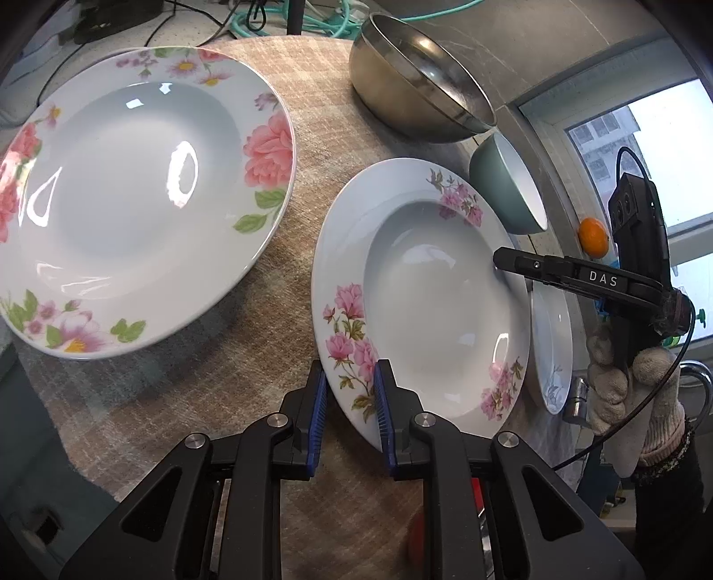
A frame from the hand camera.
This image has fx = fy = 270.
1. please estimate depth for the spot at [392, 244]
[m] Roughly is fine. Number only.
0.16
2. What is the depth value of the spot at [459, 216] (m)? Roughly is fine. Number only.
0.19
3. Not the pixel distance, the real one: how far is the spot at [392, 244] from the spot at [276, 83] (m)? Roughly is fine. Number only.
0.15
4. Of the two, the spot at [434, 358] and the spot at [517, 429], which one is farther back?
spot at [517, 429]
5. In terms of depth, which comes first from the camera: the spot at [276, 83] or the spot at [231, 274]?
spot at [231, 274]
6. What's the distance from my viewpoint to the spot at [535, 211] (m)? Roughly is fine. Number only.
0.24
